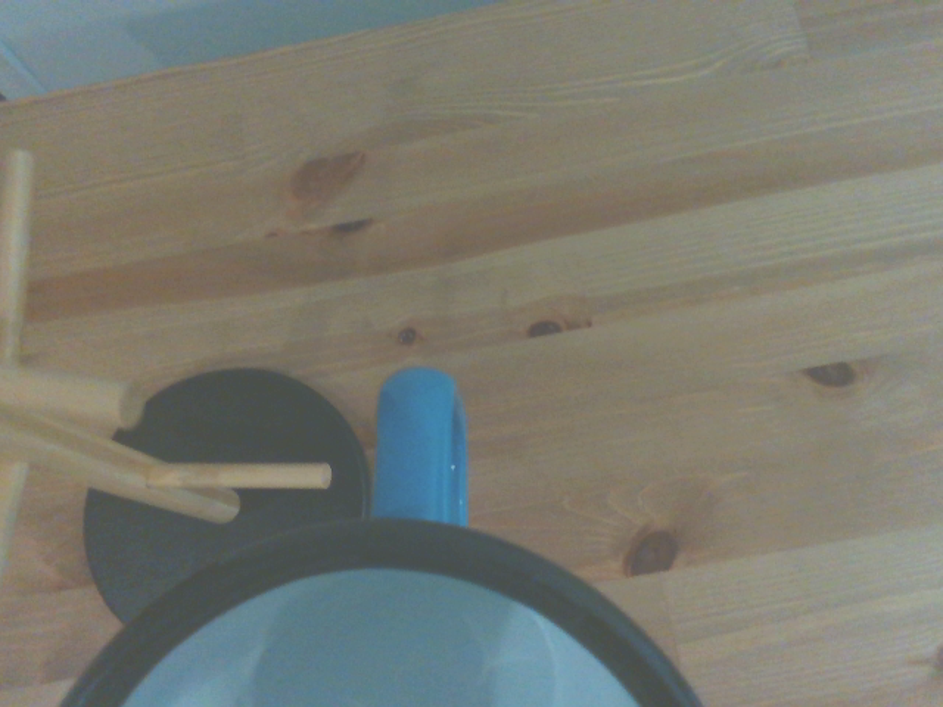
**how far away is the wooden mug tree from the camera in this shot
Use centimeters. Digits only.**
28.7

